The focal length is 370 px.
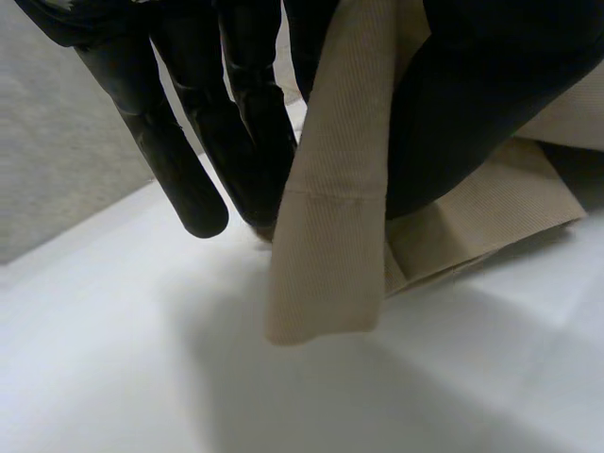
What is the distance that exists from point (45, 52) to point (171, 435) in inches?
18.49

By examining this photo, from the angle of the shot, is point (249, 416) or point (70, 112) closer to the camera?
point (249, 416)

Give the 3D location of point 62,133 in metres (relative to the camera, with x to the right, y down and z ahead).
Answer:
(-0.308, -0.123, 0.471)

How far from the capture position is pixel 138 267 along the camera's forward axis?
373 millimetres

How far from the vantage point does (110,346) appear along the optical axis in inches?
11.57

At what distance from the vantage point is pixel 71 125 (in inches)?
18.68

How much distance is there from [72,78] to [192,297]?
35.3 centimetres

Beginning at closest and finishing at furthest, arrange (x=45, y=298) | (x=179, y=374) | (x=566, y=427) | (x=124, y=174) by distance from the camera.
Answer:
(x=566, y=427)
(x=179, y=374)
(x=45, y=298)
(x=124, y=174)

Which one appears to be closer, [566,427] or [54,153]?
[566,427]

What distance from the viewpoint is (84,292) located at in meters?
0.361

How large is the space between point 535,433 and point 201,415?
0.186 m

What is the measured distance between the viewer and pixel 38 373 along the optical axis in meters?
0.288

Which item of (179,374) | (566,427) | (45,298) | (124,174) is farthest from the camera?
(124,174)

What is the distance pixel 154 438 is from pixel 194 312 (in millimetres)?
96

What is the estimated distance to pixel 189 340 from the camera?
280mm

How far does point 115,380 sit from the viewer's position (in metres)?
0.267

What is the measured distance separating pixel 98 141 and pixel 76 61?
9.9 centimetres

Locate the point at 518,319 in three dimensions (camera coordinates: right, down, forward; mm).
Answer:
(137, 57, 233)

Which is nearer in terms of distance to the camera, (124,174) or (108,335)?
(108,335)

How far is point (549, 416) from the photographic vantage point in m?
0.187

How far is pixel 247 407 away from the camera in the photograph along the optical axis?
22.9cm

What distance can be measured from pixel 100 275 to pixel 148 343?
0.436 ft

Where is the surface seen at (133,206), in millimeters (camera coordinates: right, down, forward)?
(-225, -31, 490)
